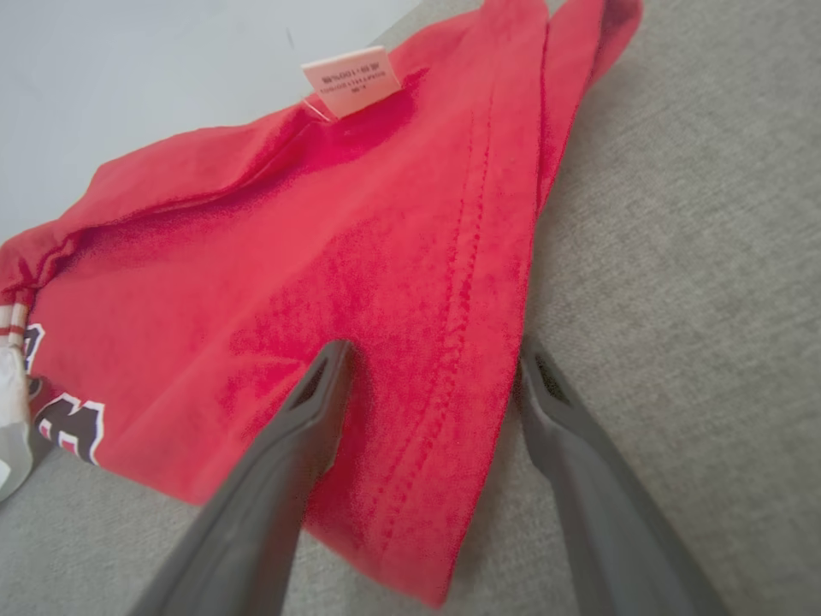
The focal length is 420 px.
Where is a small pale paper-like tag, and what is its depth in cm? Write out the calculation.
Position in the image: (354, 79)
Edge pixels: (313, 93), (394, 73)
Span in the image = √((394 - 313)² + (93 - 73)²) = 83 px
Actual span ≈ 2.6 cm
Depth = focal length · actual span / span in the image = 420 · 2.6 / 83 = 13.2 cm
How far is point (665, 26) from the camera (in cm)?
12.5
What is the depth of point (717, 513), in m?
0.064
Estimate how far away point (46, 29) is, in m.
0.383
